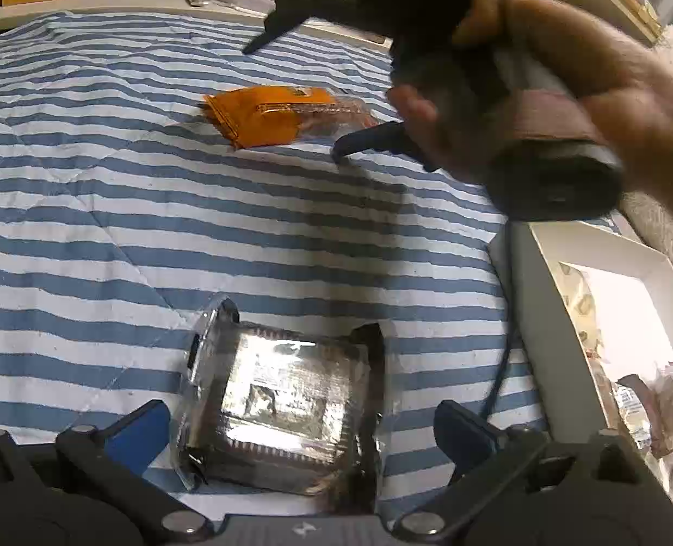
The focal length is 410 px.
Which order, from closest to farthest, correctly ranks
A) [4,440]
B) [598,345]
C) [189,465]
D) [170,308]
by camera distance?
[4,440], [189,465], [170,308], [598,345]

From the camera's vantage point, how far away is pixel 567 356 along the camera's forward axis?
0.235 metres

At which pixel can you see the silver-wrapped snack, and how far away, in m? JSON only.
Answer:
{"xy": [285, 413], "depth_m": 0.137}

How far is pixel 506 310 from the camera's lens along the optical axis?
0.287 meters

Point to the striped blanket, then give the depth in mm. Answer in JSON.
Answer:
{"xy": [32, 250], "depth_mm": 159}

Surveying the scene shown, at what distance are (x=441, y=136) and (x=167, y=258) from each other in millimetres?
144

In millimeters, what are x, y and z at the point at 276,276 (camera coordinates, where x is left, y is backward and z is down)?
(32, -214, 2)

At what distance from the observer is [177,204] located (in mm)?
212

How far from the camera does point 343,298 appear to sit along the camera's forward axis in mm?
225

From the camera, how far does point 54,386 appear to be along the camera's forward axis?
0.132 m

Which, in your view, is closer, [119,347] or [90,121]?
[119,347]

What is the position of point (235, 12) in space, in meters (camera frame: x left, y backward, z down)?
(0.114, -0.410, -0.322)

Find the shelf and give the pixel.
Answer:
(32, 8)

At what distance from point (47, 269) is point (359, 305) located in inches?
6.59

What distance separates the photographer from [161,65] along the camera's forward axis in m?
0.289

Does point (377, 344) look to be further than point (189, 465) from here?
Yes

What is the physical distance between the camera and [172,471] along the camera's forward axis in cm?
13.5

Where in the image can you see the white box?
(555, 255)

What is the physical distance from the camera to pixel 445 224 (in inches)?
12.15

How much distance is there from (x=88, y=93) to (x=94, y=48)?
9.1 centimetres

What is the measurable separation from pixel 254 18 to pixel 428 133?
0.369 meters
